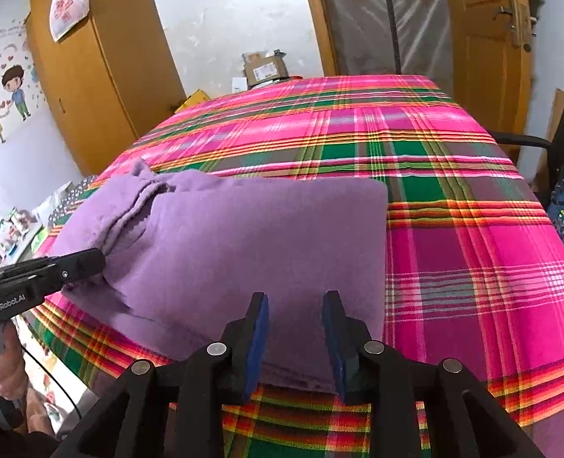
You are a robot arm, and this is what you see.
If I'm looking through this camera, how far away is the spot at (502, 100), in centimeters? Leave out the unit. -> 57.1
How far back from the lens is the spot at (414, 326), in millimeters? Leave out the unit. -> 118
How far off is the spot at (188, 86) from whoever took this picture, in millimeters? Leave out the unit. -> 1493
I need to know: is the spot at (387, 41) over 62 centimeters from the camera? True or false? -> true
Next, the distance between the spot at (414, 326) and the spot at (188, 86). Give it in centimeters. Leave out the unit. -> 186.3
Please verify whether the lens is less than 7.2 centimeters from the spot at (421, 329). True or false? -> false
